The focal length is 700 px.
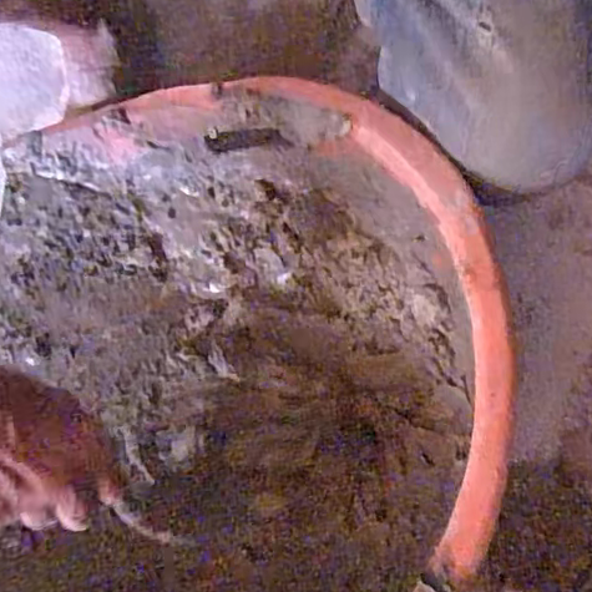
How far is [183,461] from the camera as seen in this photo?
0.552 metres

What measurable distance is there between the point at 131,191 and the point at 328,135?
0.650ft

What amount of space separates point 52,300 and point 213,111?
21.0 cm

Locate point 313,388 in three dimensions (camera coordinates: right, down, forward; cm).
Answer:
(1.5, 7.4, 55.4)

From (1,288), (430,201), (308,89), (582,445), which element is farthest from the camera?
(1,288)

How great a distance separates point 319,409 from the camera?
549mm

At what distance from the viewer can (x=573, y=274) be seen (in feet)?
1.904

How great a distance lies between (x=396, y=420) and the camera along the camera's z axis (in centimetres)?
52.5

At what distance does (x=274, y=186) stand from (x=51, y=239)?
194mm

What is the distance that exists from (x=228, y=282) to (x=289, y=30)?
0.866 ft

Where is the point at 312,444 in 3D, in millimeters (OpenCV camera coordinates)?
(13, 117, 543)

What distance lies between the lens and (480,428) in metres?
0.373

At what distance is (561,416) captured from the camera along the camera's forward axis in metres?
0.549

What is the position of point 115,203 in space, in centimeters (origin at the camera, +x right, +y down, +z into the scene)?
(-14.5, -7.4, 59.9)

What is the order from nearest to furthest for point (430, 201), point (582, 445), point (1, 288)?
point (430, 201), point (582, 445), point (1, 288)

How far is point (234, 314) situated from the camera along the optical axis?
22.81 inches

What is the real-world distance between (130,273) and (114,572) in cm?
23.5

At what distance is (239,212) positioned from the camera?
575 millimetres

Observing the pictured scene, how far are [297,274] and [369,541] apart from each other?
0.216 meters

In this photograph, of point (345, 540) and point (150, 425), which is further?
point (150, 425)

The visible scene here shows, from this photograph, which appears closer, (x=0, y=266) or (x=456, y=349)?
(x=456, y=349)

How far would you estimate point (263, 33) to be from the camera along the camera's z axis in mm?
687
